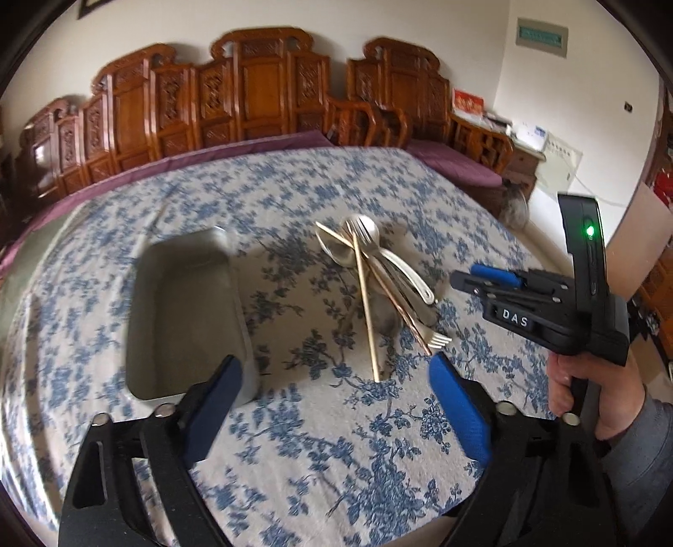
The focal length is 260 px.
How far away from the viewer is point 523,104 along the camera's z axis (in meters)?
1.120

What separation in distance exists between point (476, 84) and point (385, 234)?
5.992 ft

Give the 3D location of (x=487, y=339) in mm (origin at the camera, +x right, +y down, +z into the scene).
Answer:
(184, 65, 271)

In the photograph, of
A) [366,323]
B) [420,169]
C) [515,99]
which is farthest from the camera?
[515,99]

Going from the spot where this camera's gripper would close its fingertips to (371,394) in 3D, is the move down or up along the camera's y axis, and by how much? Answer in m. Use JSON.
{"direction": "down", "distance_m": 0.065}

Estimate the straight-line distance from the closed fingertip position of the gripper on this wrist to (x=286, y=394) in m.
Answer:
0.116

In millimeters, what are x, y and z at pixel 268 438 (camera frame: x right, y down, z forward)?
(-57, 129, 187)

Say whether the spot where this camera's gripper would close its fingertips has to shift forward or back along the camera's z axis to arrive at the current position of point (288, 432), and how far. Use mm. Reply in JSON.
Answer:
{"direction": "forward", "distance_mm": 62}

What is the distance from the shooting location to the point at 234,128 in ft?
3.363

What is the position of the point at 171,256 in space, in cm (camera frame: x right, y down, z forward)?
(-21.3, -3.8, 28.5)

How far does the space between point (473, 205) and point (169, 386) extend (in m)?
0.643

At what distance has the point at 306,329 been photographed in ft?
0.877

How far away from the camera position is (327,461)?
6.99 inches

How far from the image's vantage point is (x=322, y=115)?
1124mm

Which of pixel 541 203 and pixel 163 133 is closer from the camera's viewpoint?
pixel 163 133

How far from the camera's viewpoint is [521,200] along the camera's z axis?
4.477ft

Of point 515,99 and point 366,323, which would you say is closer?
point 366,323

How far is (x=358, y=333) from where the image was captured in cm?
27.0

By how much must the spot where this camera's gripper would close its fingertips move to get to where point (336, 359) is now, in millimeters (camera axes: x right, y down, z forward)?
(1, 36, 116)

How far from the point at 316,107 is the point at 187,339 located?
1289 mm

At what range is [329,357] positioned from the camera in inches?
9.75

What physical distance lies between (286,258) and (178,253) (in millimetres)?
147

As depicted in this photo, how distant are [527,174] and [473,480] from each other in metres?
1.817

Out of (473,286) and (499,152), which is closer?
(473,286)

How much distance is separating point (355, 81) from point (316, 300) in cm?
135.9

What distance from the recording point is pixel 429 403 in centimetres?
21.8

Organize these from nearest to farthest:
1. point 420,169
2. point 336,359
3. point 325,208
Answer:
point 336,359
point 325,208
point 420,169
